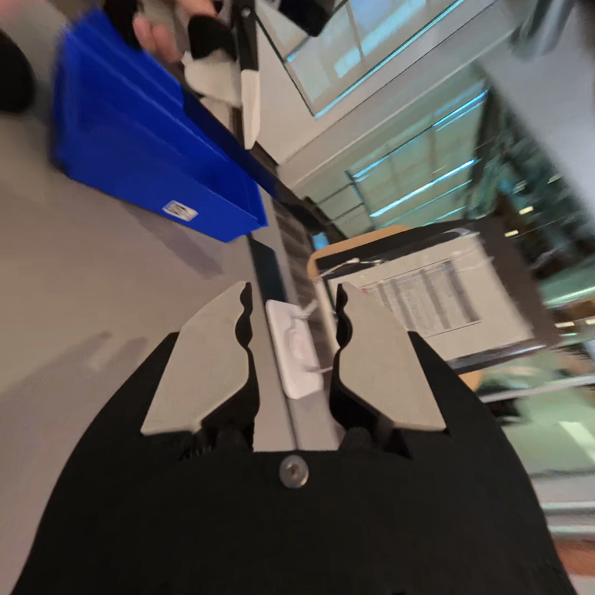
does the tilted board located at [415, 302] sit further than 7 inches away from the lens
yep
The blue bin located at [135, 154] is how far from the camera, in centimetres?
Somewhere near 28.6 centimetres.
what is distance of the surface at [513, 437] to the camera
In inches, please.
The surface at [513, 437] sits about 144.9 inches away.
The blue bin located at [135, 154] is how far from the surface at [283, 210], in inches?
I'd say 116.9 inches.
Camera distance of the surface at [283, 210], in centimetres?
Maybe 310.8 centimetres.
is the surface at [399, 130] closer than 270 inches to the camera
yep
